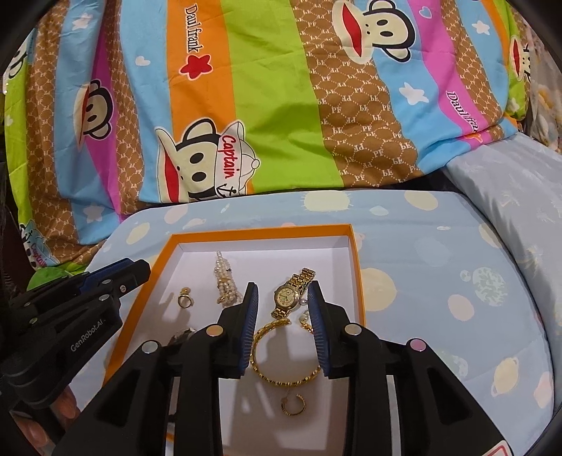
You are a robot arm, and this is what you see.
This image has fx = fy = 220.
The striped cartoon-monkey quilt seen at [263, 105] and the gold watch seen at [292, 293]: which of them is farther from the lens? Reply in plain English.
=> Checking the striped cartoon-monkey quilt seen at [263, 105] against the gold watch seen at [292, 293], the farther from the camera turns out to be the striped cartoon-monkey quilt.
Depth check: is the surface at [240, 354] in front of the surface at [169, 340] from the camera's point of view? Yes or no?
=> Yes
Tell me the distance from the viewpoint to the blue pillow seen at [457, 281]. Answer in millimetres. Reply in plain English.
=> The camera is separated from the blue pillow seen at [457, 281] by 159mm.
